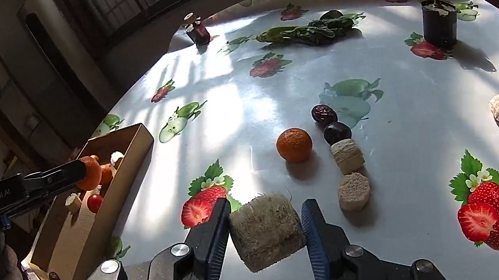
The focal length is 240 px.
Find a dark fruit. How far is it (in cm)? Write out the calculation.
Position in the image: (336, 132)
Opposite edges: (324, 136), (349, 127)
Size in the image = sqrt((349 - 324)**2 + (136 - 127)**2) = 27 px
Physical size ~ 2.5 cm
Distance from the camera = focal length * physical size / size in the image = 240 * 2.5 / 27 = 22.2 cm
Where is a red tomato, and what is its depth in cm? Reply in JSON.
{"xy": [94, 201], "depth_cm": 28.3}
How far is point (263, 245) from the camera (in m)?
0.10
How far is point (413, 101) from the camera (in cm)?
22.4
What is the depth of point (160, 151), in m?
0.34
